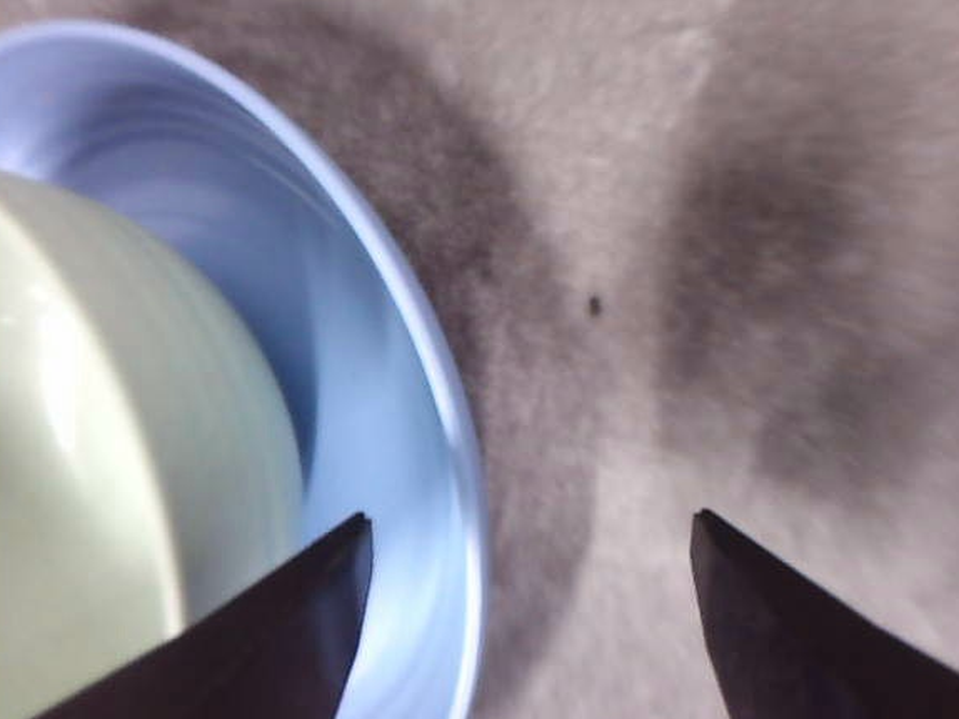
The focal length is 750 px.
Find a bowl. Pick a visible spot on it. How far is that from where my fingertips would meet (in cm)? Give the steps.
Where the fingertips would meet: pixel (534, 537), depth: about 12.3 cm
Bowl: pixel (102, 109), depth: about 16.9 cm
Ahead = object depth - fingertip depth = 16.9 - 12.3 = 4.6 cm
Right of the fingertips: about -9.6 cm
Down from the fingertips: about -8.5 cm
Distance = sqrt(ahead^2 + right^2 + down^2) = sqrt(4.6^2 + (-9.6)^2 + (-8.5)^2) = 13.6 cm
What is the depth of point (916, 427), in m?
0.120
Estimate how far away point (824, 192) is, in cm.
12.0
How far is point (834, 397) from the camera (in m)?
0.125
